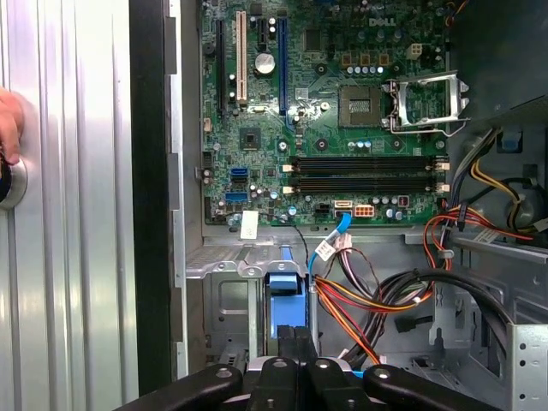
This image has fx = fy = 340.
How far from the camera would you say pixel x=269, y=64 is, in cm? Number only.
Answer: 33.1
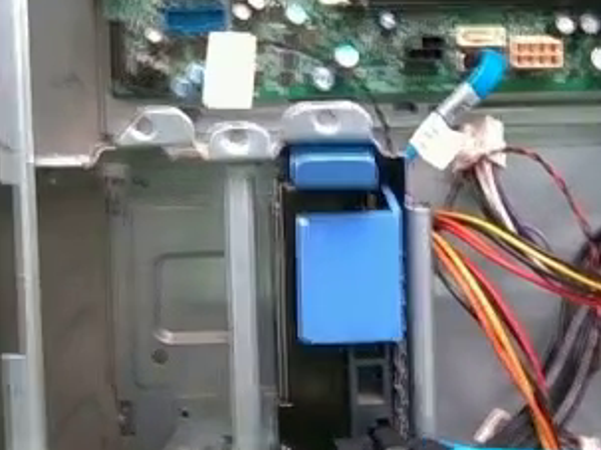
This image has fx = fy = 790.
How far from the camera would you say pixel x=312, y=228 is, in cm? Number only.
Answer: 16.2
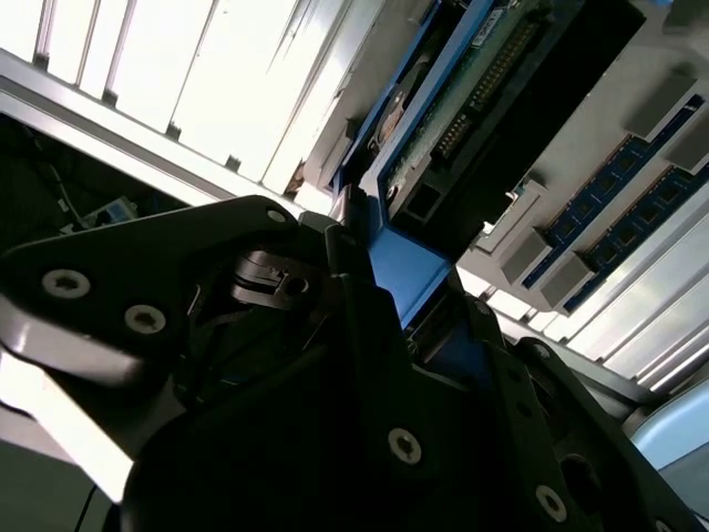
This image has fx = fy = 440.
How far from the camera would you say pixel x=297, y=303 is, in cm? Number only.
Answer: 11.1
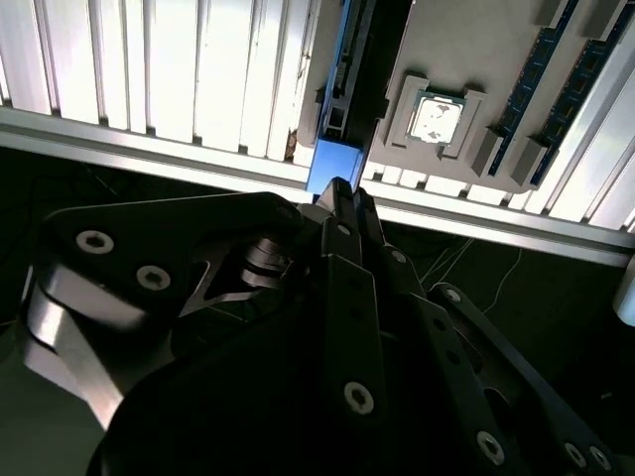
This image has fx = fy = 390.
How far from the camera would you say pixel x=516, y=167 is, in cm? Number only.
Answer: 32.5
